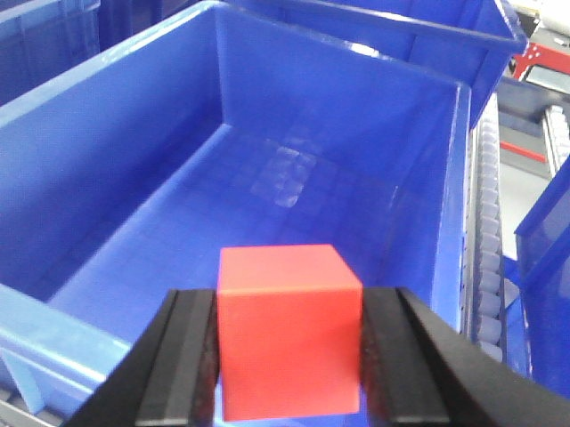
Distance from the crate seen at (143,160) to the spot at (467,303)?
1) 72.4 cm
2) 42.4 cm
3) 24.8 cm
2
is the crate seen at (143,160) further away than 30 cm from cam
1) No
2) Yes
2
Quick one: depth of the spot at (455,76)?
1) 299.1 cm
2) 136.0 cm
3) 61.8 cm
3
